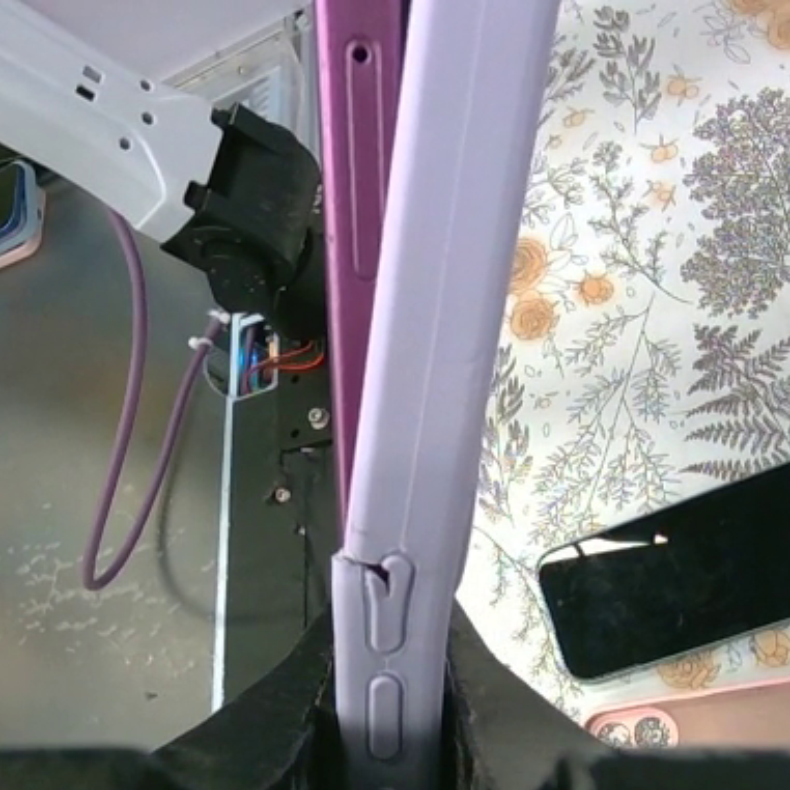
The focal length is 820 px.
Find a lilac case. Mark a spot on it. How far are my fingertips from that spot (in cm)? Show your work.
Where the fingertips would meet: at (388, 612), depth ≈ 14.9 cm
Lilac case: at (475, 57), depth ≈ 7.0 cm
Ahead = object depth - fingertip depth = 7.0 - 14.9 = -7.9 cm
Right of the fingertips ≈ 0.8 cm
Down from the fingertips ≈ -5.8 cm
Distance = √(ahead² + right² + down²) = √((-7.9)² + 0.8² + (-5.8)²) = 9.8 cm
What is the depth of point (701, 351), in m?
0.427
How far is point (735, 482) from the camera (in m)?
0.398
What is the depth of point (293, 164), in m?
0.440
